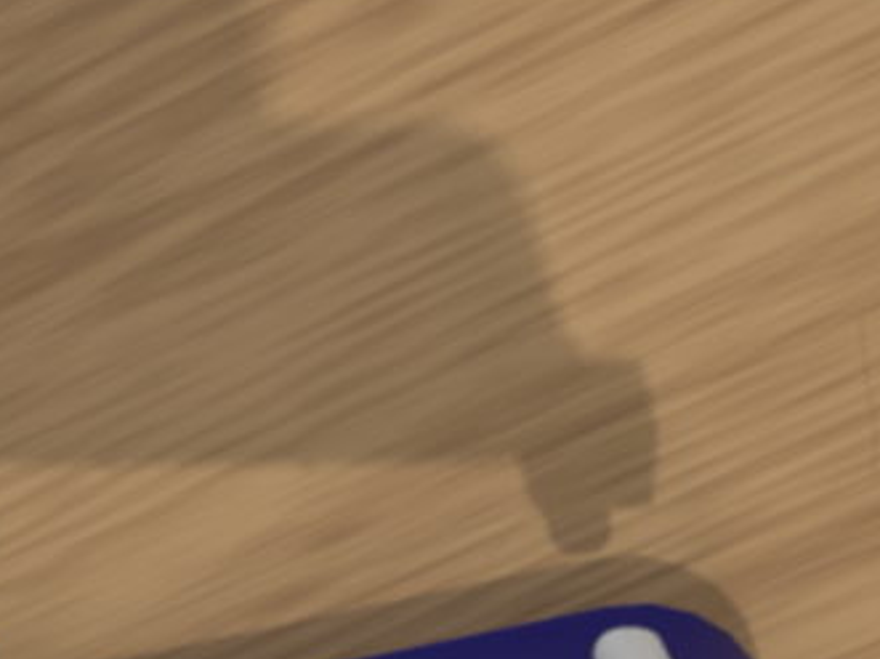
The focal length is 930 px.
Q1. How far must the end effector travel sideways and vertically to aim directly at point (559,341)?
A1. right by 4.7 cm, up by 4.6 cm

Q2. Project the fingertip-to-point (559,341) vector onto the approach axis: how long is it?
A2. 1.8 cm

